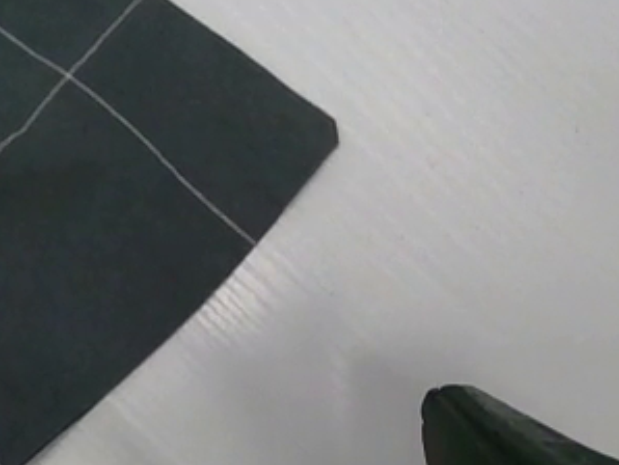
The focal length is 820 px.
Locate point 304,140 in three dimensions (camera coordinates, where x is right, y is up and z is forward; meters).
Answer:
(-0.002, 0.026, 0.240)

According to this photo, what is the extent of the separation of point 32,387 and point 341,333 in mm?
90

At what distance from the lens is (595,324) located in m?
0.238

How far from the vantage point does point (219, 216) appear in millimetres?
236

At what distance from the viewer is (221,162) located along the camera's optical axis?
0.238 metres

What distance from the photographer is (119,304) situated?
0.230 metres

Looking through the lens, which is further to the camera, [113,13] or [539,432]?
[113,13]

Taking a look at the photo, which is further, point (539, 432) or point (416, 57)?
point (416, 57)

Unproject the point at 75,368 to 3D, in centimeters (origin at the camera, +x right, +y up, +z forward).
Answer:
(-6.7, -3.9, 22.7)

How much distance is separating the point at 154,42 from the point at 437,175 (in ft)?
0.298

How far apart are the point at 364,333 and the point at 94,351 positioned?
0.077 metres

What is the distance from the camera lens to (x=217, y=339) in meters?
0.231

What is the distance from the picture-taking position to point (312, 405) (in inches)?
9.05

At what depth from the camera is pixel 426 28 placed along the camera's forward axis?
0.246 meters

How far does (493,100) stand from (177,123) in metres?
0.091

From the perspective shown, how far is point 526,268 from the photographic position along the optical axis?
23.9cm

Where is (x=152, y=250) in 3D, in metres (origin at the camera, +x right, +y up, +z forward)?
(-0.045, -0.005, 0.233)

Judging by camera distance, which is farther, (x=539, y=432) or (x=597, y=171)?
(x=597, y=171)

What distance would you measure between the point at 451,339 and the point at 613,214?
0.189 feet

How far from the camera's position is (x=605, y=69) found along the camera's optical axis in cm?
24.8

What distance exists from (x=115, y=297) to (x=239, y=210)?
0.044 m
